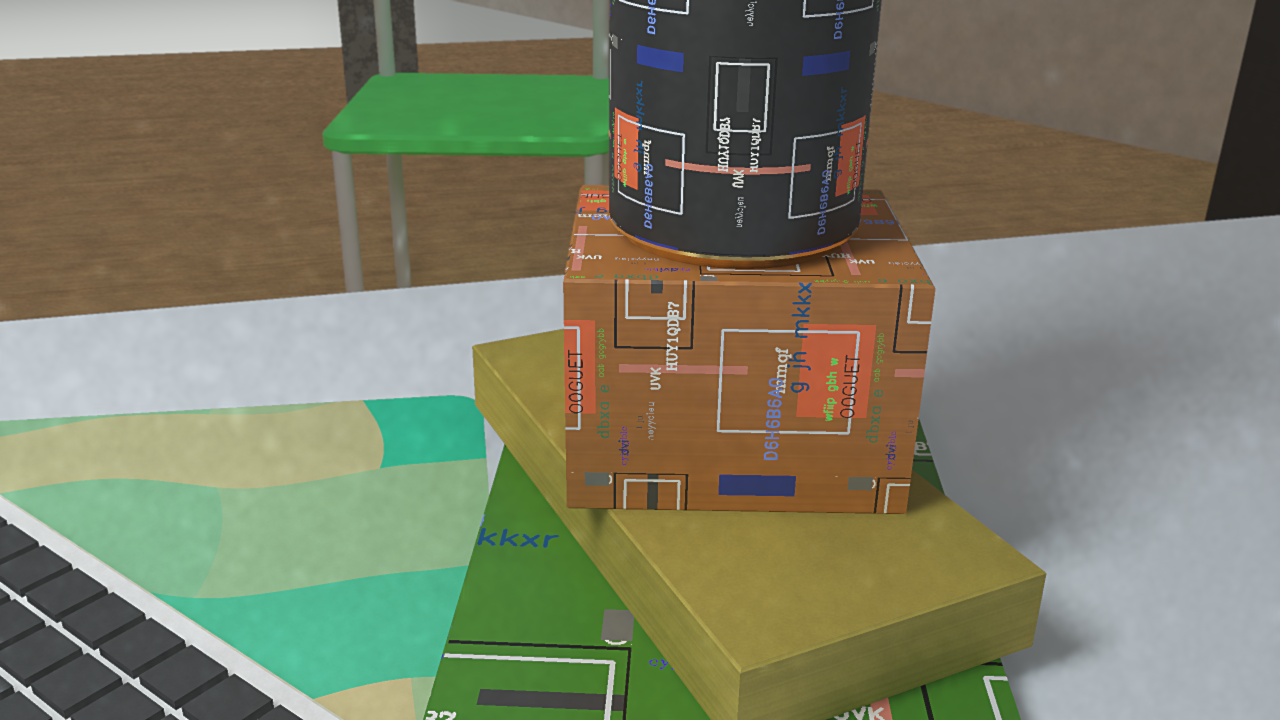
What depth would a depth sensor at the camera report for the box at 743,373 (inches)? The box at 743,373 sits about 13.1 inches away.
Relative to the spot at pixel 644,675, how far back does the spot at pixel 1266,370 sit (inches)? Roughly 7.8 inches.
Where along the depth axis is the spot at pixel 752,393, counting from the camera (inches)? Maybe 13.2 inches.
Quick check: how far is the box at 743,373 from the spot at pixel 945,507 (inches)? ~3.1 inches
From this vantage point, how far off is the spot at pixel 587,48 (inches)? It's 180.7 inches away.
